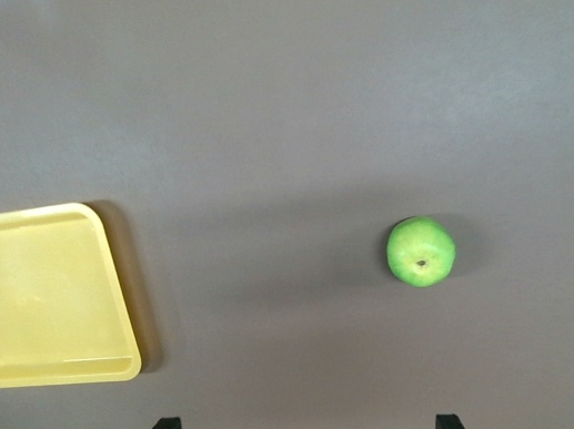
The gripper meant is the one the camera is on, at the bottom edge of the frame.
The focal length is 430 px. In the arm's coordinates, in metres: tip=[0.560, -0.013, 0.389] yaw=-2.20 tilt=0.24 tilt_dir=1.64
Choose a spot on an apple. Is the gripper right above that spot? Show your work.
Apple: at (420, 246)
Going straight down, the gripper lands at: (383, 233)
Gap right in the picture ≈ 0.044 m
Gap up in the picture ≈ -0.001 m
Picture right, in the arm's axes = (cos(yaw), sin(yaw)) = (cos(-2.20), sin(-2.20)) = (-0.589, -0.808)
Picture up, in the arm's axes = (-sin(yaw), cos(yaw)) = (0.808, -0.589)
Move = gap right · picture right + gap up · picture up = 0.044 · (-0.589, -0.808) + (-0.001) · (0.808, -0.589) = (-0.027, -0.035) m
New position = tip + move = (0.560, -0.013) + (-0.027, -0.035) = (0.533, -0.048) m
Length of the move = √((-0.027)² + (-0.035)²) = 0.044 m
Lined up (within 0.02 m)? 0.044 ≥ 0.02, so no
